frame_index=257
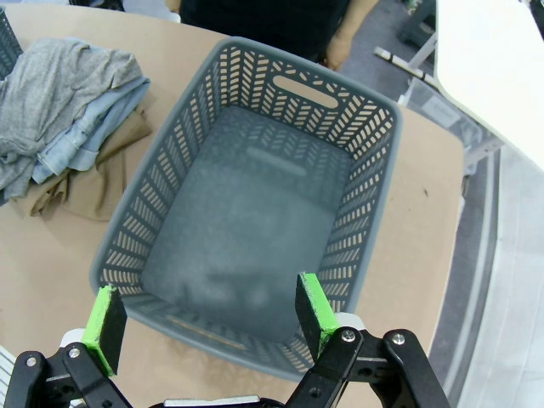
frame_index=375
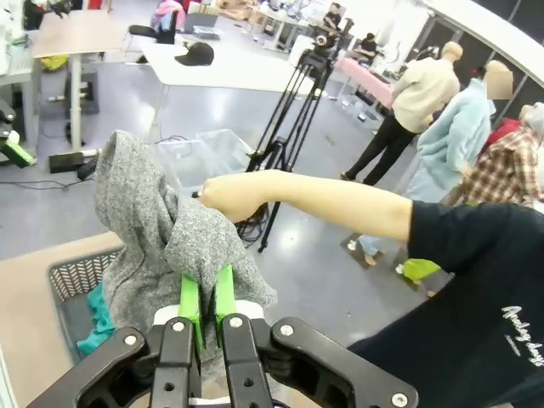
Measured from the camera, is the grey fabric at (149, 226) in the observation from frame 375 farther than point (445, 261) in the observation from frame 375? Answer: no
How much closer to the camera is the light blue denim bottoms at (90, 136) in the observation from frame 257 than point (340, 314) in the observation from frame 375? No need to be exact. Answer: 1475 millimetres
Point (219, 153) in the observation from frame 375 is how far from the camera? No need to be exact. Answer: roughly 2048 millimetres
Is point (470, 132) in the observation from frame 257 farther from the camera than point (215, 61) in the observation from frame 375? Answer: no
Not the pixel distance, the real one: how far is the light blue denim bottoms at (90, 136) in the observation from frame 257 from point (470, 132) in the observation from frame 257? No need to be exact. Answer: roughly 1705 millimetres
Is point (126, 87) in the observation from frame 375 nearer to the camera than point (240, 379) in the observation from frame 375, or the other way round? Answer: point (240, 379) in the observation from frame 375
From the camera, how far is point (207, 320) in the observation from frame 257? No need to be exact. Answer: roughly 351 millimetres
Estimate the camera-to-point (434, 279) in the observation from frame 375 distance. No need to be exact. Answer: roughly 2328 millimetres
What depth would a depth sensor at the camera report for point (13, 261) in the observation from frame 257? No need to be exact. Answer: roughly 330 millimetres
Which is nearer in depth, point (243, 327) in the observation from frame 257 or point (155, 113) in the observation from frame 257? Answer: point (243, 327) in the observation from frame 257
